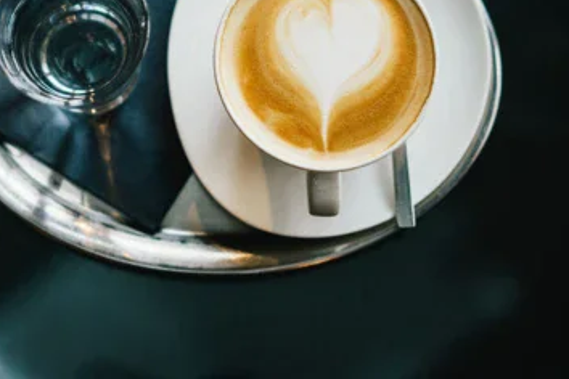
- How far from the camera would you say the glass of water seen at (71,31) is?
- 51.2 centimetres
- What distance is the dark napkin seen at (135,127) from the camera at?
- 48.1 centimetres
